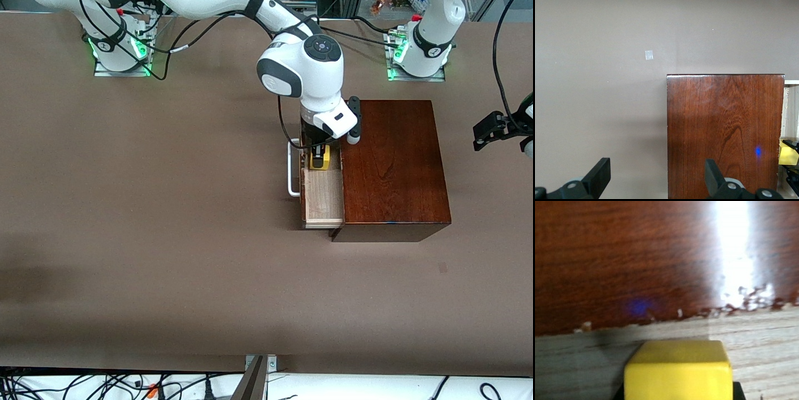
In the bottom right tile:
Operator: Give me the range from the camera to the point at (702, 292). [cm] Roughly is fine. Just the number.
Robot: 10
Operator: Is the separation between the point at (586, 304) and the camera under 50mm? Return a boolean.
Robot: false
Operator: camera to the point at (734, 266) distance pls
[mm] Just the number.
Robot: 96
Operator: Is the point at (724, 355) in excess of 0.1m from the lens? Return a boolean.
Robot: true
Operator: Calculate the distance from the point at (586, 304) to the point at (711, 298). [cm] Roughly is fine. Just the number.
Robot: 4
